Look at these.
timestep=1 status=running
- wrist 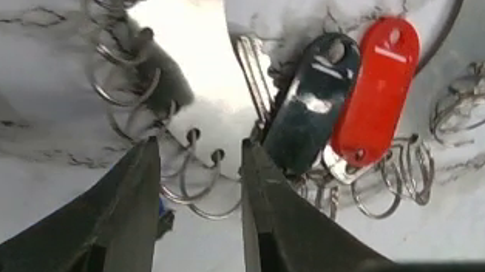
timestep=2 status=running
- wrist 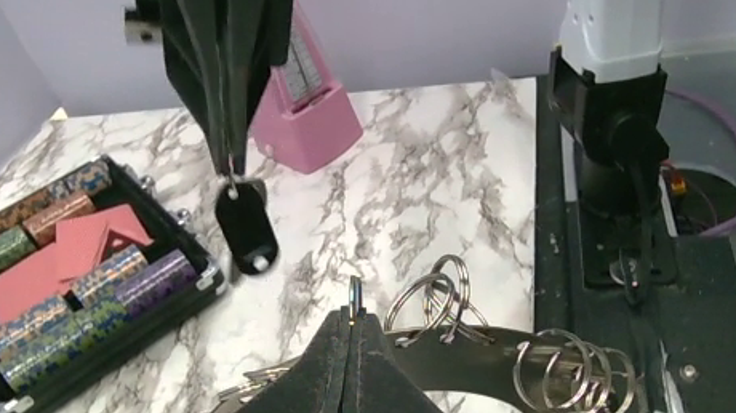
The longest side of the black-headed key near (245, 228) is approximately 45 mm.
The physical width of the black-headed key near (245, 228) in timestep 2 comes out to 21 mm.
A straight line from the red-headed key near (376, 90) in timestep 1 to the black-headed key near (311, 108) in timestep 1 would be 25 mm long.
